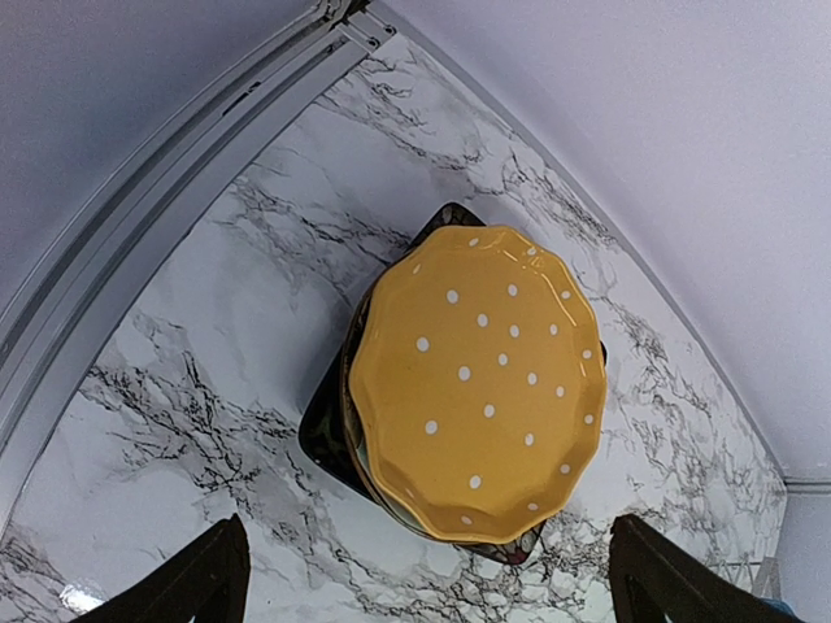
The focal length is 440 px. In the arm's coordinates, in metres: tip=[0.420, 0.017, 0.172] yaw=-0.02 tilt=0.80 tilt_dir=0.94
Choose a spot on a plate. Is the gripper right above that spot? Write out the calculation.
Plate: pixel (477, 377)
Spot straight below the gripper: (282, 467)
Gap right in the picture ≈ 0.108 m
Gap up in the picture ≈ 0.054 m
Picture right, in the arm's axes = (cos(yaw), sin(yaw)) = (cos(-0.02), sin(-0.02)) = (1.000, -0.020)
Picture up, in the arm's axes = (-sin(yaw), cos(yaw)) = (0.020, 1.000)
Move = gap right × picture right + gap up × picture up = 0.108 × (1.000, -0.020) + 0.054 × (0.020, 1.000) = (0.109, 0.052) m
New position = tip + move = (0.420, 0.017) + (0.109, 0.052) = (0.529, 0.069) m
Distance to move = √(0.109² + 0.052²) = 0.121 m
Lined up (within 0.02 m)? 0.121 ≥ 0.02, so no
